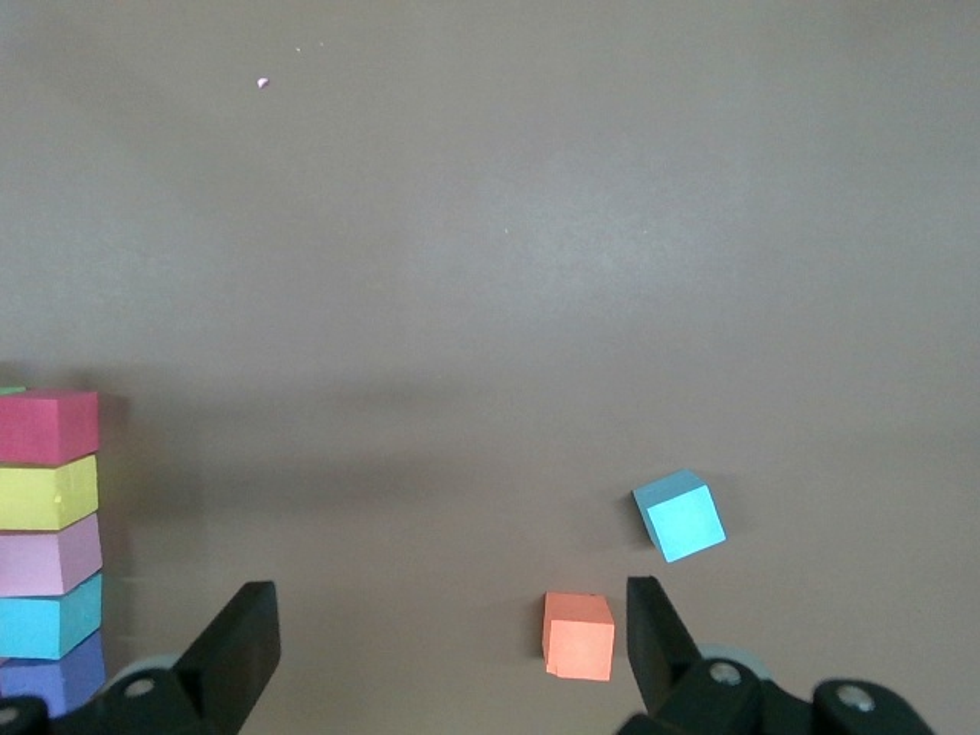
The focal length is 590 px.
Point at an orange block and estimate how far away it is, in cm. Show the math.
Location: (579, 628)
Edge pixels: (575, 677), (581, 595)
Size in pixels = sqrt((581 - 575)**2 + (677 - 595)**2) = 82 px
Actual size ~ 7.7 cm
Distance from the camera = focal length * actual size / size in pixels = 590 * 7.7 / 82 = 55.4 cm
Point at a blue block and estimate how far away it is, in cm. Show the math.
Location: (679, 512)
Edge pixels: (665, 478), (695, 552)
Size in pixels = sqrt((695 - 665)**2 + (552 - 478)**2) = 80 px
Actual size ~ 7.5 cm
Distance from the camera = focal length * actual size / size in pixels = 590 * 7.5 / 80 = 55.3 cm
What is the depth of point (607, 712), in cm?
63.9
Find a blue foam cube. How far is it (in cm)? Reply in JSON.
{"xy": [66, 682], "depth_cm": 56.7}
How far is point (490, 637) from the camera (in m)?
0.63
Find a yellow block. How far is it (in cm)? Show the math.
Location: (42, 498)
Edge pixels: (46, 468), (50, 530)
Size in pixels = sqrt((50 - 46)**2 + (530 - 468)**2) = 62 px
Actual size ~ 6.0 cm
Distance from the camera = focal length * actual size / size in pixels = 590 * 6.0 / 62 = 57.1 cm
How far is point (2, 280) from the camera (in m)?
0.58
